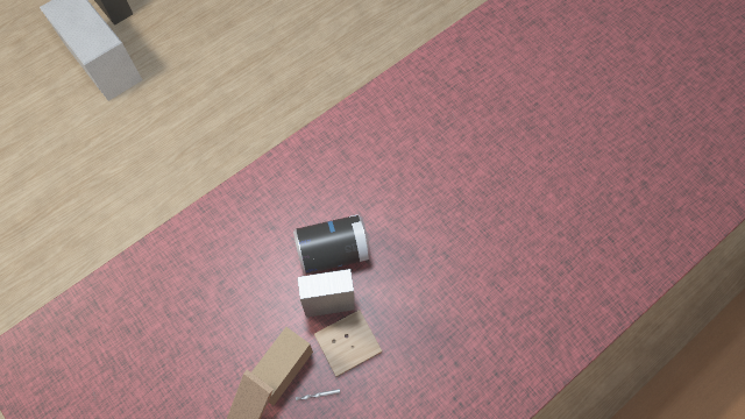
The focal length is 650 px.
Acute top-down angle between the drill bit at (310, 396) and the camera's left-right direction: 11°
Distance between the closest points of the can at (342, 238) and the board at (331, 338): 73 mm
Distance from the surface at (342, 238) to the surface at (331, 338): 156 mm
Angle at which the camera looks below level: 68°
